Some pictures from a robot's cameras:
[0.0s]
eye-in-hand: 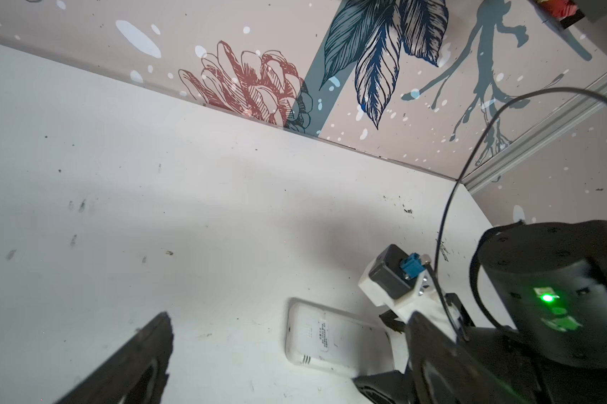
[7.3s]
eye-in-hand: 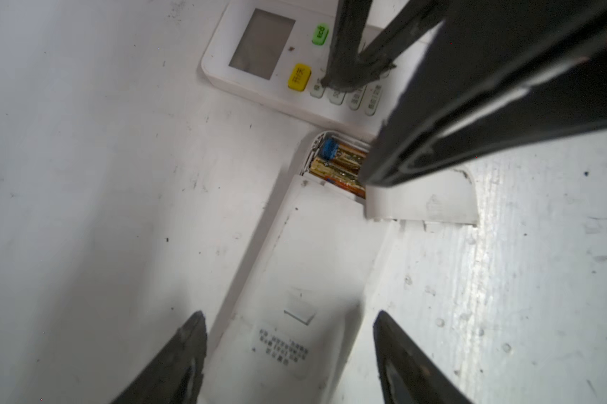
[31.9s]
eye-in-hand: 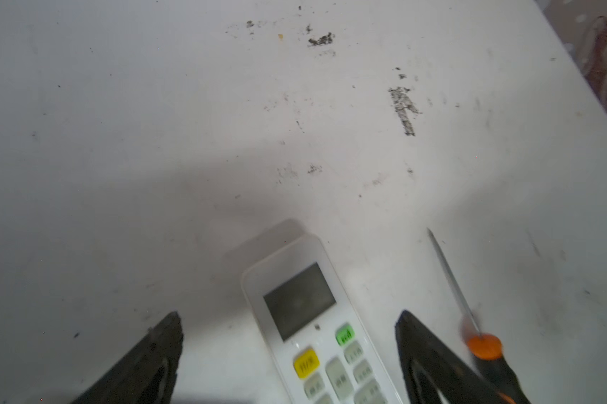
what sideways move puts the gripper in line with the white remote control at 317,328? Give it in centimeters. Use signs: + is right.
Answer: 1.8
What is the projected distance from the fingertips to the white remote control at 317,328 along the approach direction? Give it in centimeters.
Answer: 2.5
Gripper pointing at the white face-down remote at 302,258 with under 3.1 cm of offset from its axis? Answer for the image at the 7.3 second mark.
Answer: yes
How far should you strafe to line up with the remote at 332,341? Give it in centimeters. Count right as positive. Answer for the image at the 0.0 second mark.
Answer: 5.2
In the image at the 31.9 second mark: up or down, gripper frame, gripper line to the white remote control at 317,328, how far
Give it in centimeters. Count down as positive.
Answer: 4.1
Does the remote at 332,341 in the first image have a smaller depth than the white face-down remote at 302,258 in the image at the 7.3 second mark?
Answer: no
